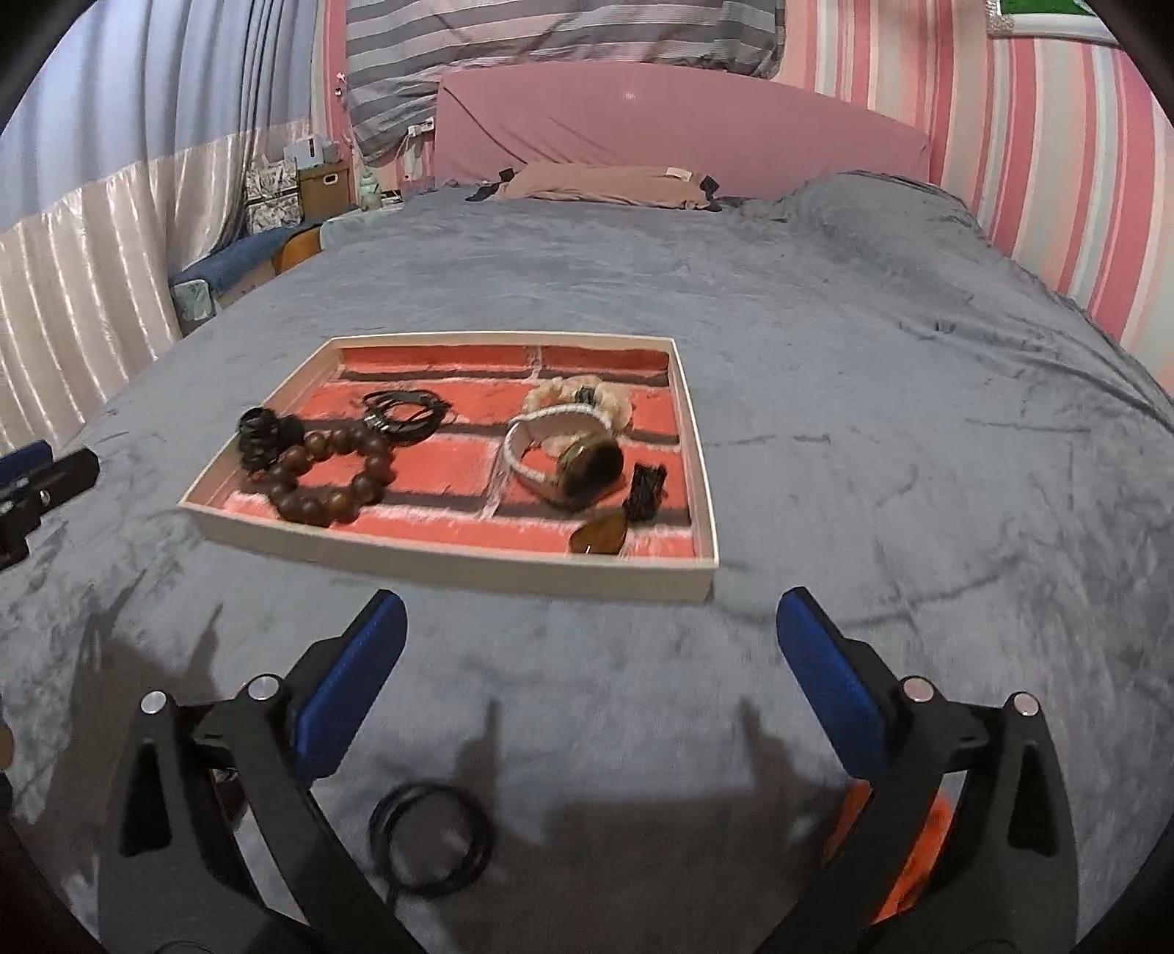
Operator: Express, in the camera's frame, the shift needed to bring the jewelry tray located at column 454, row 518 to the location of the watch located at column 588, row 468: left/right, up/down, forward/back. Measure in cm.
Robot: right: 7.9, up: 3.0, back: 0.8
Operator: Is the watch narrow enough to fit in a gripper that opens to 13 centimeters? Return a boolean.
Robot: True
